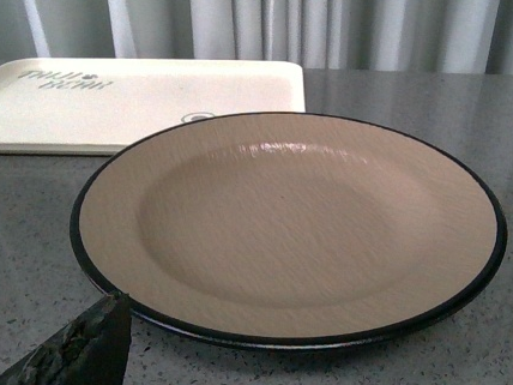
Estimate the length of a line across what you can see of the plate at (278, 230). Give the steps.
Real span ~ 20.7 cm
Edges: (71, 231), (506, 231)
Apparent span = 506 - 71 = 435 px
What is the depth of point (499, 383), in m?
0.211
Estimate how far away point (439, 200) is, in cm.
27.1
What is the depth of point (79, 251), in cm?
21.0
